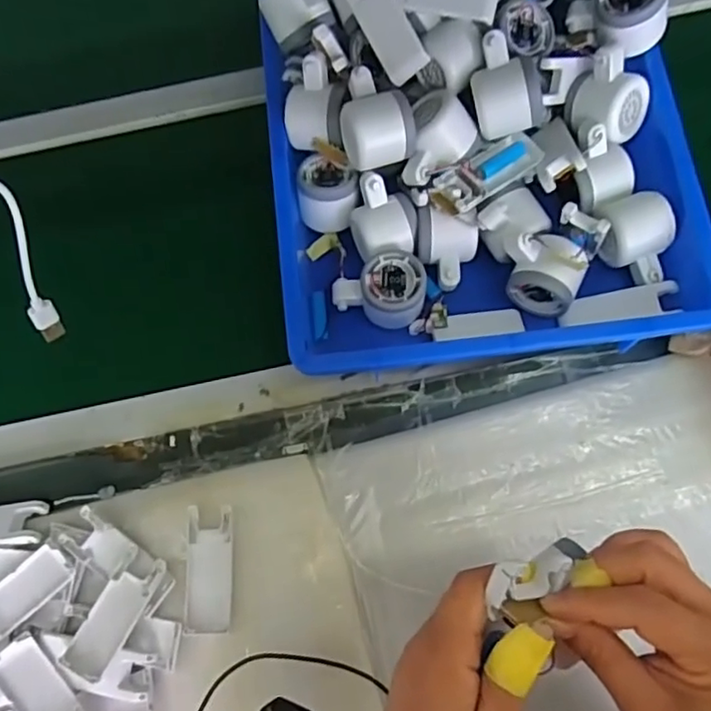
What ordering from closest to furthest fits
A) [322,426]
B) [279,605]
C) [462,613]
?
[462,613], [279,605], [322,426]

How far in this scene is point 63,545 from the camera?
0.504 meters

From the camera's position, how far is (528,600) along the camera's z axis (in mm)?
292

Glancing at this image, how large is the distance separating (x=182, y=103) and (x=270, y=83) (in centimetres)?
13.2

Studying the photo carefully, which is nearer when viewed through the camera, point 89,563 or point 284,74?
point 89,563

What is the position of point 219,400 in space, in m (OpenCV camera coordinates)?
(-0.129, 0.043, 0.566)

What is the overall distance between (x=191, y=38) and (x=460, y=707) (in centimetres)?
85.1

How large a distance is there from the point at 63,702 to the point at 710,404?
0.591 meters

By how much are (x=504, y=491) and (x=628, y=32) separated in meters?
0.432

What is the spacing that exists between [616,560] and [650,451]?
0.275m

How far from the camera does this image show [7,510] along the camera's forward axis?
528 mm

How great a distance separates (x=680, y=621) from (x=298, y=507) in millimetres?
320

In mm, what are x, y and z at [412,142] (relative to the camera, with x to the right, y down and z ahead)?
(49, -186, 544)

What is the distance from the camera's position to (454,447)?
541 millimetres

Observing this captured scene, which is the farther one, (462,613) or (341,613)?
(341,613)

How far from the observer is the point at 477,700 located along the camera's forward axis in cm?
26.2

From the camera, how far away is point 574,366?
1.845ft

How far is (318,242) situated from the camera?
0.606 meters

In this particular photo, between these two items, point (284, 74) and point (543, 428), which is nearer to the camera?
point (543, 428)

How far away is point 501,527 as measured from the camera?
0.526m

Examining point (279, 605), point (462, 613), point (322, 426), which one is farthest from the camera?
point (322, 426)

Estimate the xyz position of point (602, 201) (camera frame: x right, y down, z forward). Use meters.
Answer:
(0.226, -0.140, 0.568)

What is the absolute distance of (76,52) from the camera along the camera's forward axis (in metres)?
0.787
